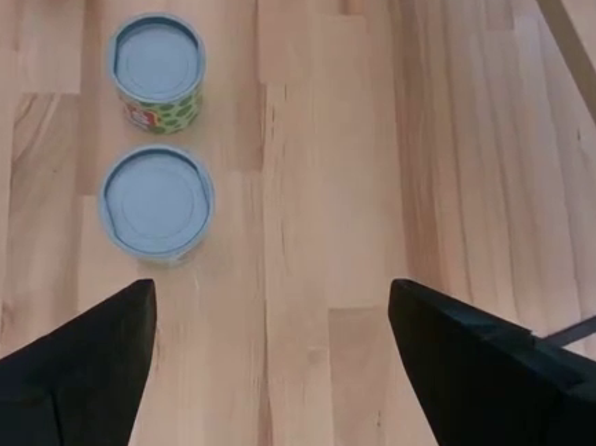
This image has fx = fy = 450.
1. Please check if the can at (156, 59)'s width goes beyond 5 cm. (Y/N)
Y.
